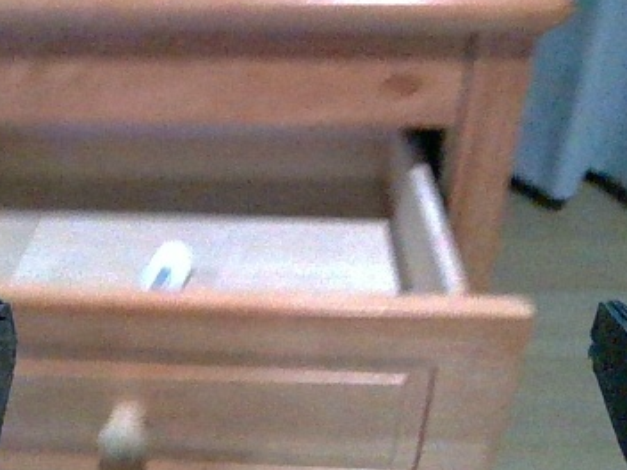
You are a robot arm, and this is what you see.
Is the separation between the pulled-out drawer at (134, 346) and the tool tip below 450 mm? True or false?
true

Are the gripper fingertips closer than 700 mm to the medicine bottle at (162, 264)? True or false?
true

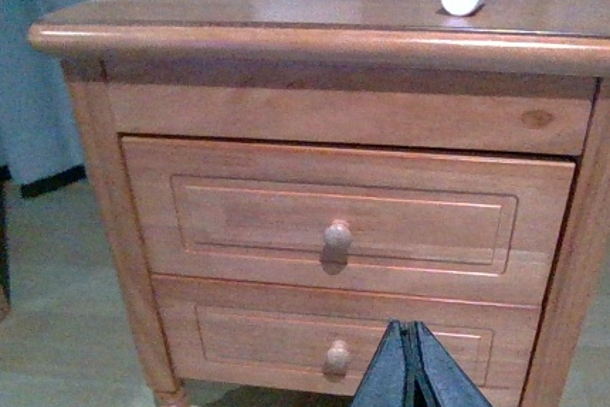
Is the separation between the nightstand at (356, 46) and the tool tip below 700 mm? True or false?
true

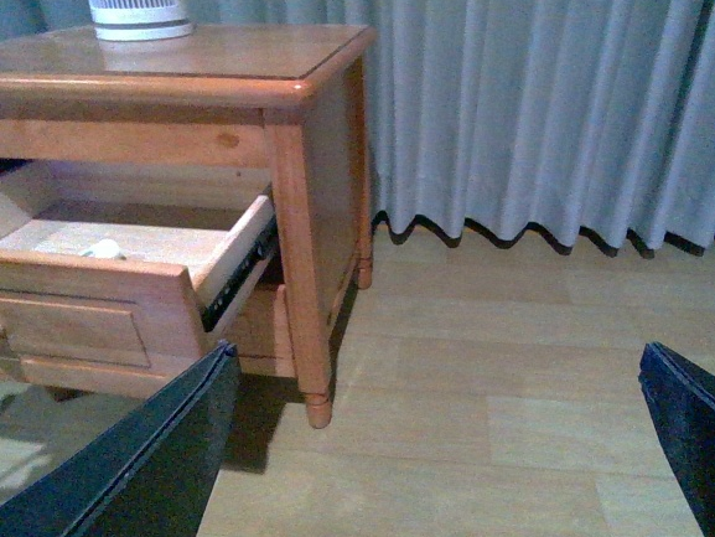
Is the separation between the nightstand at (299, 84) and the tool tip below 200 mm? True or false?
false

